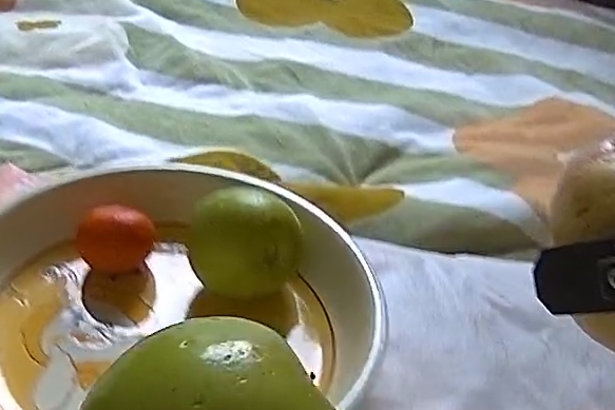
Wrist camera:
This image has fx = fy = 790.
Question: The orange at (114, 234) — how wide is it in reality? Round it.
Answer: 0.04 m.

